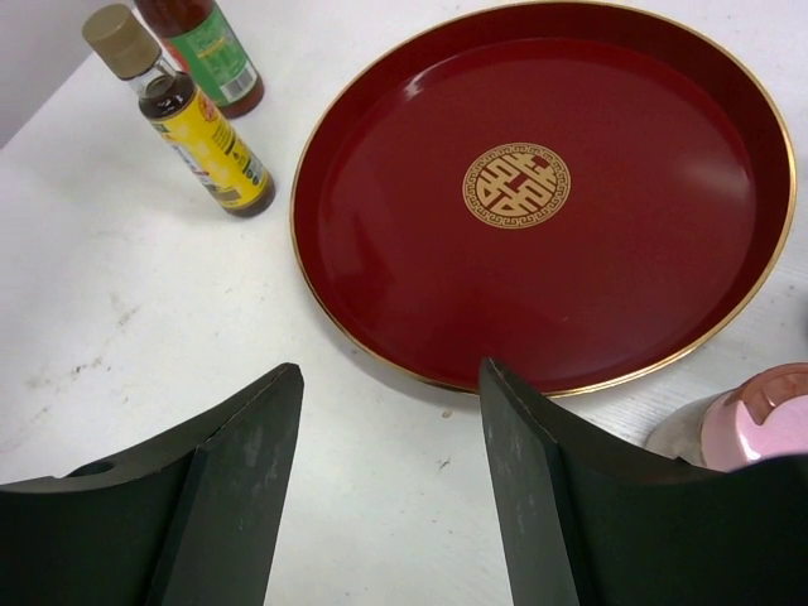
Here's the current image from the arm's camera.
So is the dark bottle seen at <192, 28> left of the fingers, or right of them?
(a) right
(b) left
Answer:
(b)
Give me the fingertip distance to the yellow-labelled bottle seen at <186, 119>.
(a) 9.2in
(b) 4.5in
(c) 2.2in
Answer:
(a)
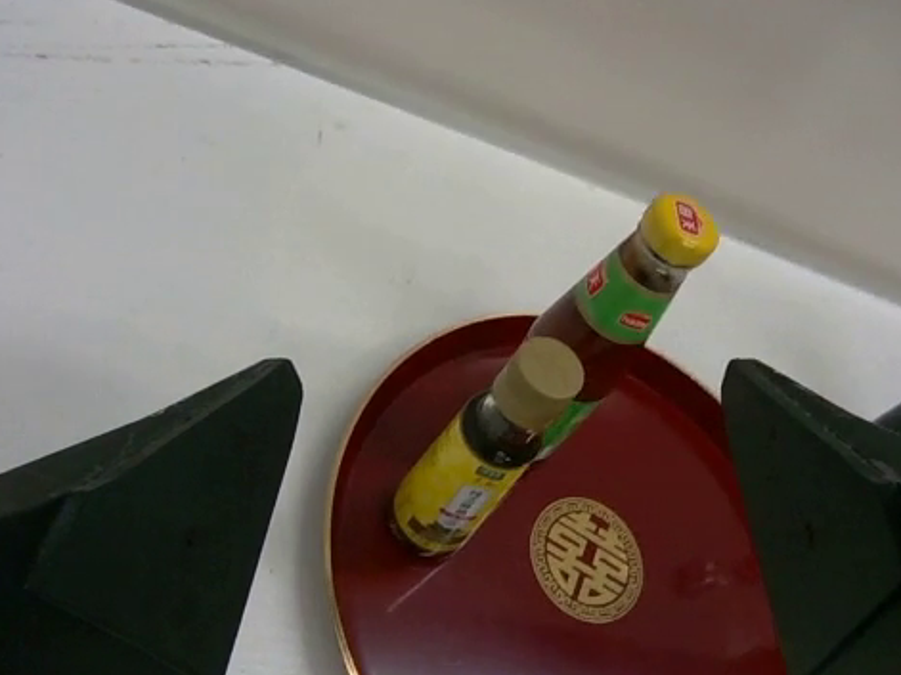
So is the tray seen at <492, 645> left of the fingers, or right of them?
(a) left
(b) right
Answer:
(a)
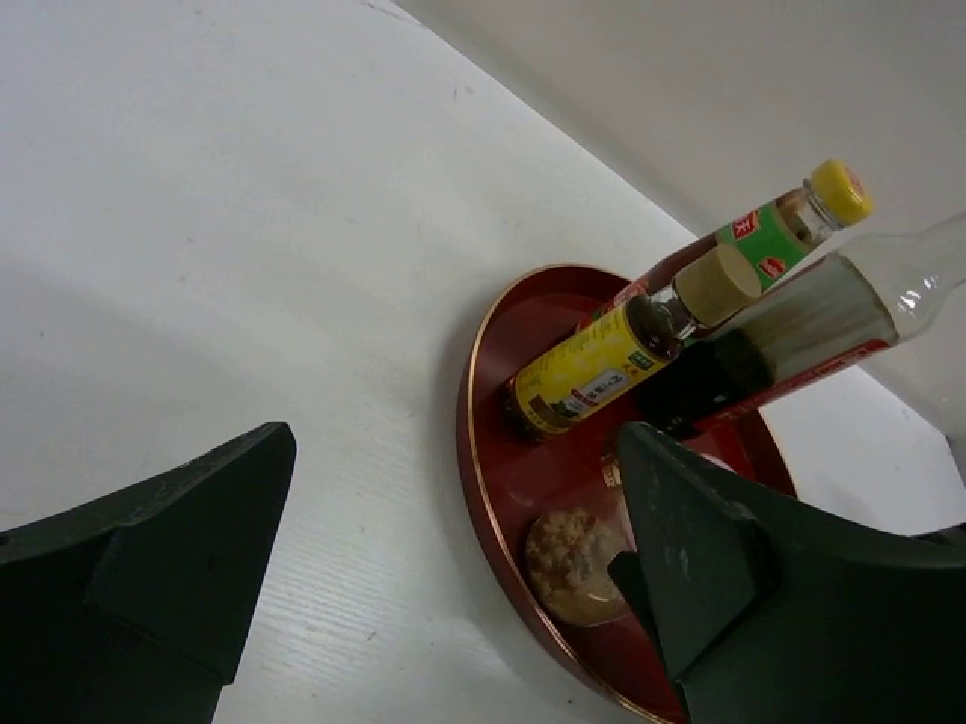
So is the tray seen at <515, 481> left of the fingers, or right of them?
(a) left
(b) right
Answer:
(b)
